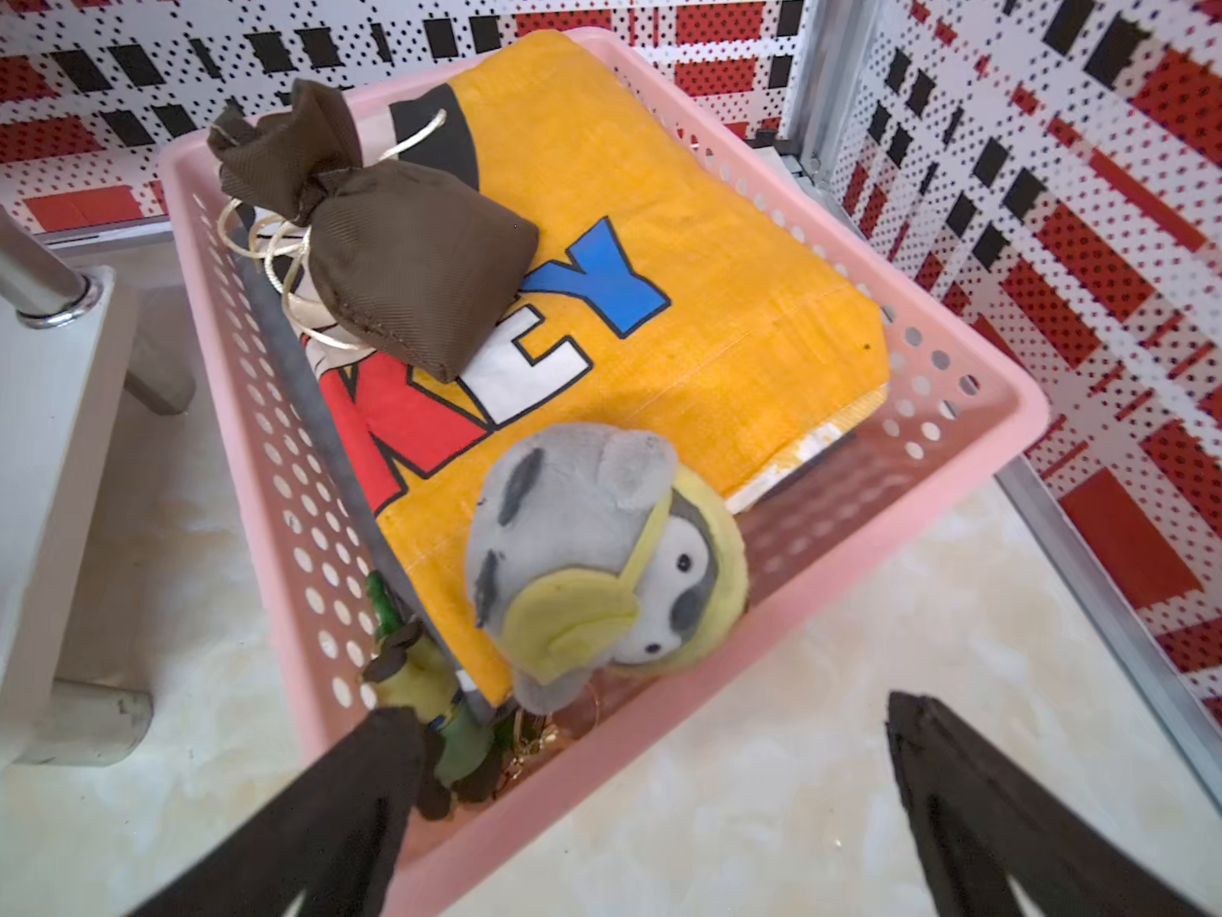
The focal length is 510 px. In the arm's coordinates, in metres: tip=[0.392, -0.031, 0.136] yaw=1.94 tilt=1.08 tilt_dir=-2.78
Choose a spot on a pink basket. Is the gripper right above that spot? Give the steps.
Pink basket: pixel (1007, 398)
Spot straight below the gripper: (644, 795)
Gap right in the image ~ 0.136 m
Gap up in the image ~ 0.117 m
Image right, in the arm's axes = (cos(yaw), sin(yaw)) = (cos(1.94), sin(1.94)) = (-0.361, 0.933)
Image up, in the arm's axes = (-sin(yaw), cos(yaw)) = (-0.933, -0.361)
Move = gap right * image right + gap up * image up = 0.136 * (-0.361, 0.933) + 0.117 * (-0.933, -0.361) = (-0.158, 0.085) m
New position = tip + move = (0.392, -0.031) + (-0.158, 0.085) = (0.234, 0.054) m
Distance to move = sqrt((-0.158)**2 + 0.085**2) = 0.179 m
Lined up (within 0.02 m)? 0.179 >= 0.02, so no
